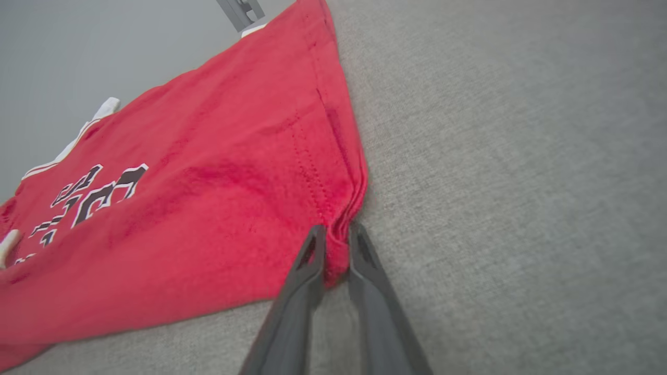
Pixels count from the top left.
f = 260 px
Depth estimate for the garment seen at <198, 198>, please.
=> 128 millimetres
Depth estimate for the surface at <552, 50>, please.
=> 103 millimetres
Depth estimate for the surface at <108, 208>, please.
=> 149 millimetres
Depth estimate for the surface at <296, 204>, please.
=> 103 millimetres
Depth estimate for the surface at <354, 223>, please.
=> 92 millimetres
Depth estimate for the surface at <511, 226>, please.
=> 74 millimetres
